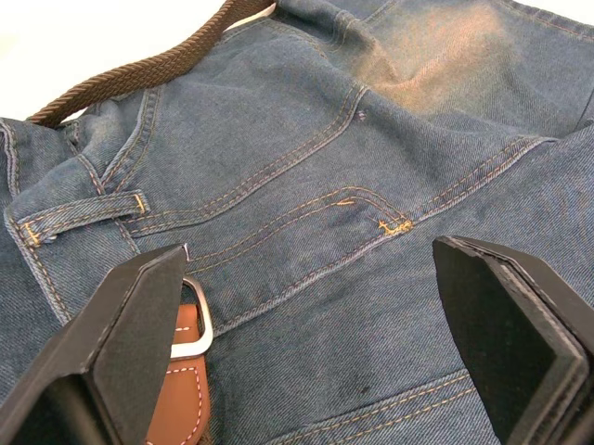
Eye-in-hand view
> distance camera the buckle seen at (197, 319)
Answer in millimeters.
~145 millimeters
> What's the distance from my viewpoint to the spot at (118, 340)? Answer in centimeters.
~6.4 centimeters
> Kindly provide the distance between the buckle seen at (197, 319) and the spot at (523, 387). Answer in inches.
~4.5 inches
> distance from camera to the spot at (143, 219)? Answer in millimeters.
~169 millimeters
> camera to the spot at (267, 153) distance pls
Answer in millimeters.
~206 millimeters
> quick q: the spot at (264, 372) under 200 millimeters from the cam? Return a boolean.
true
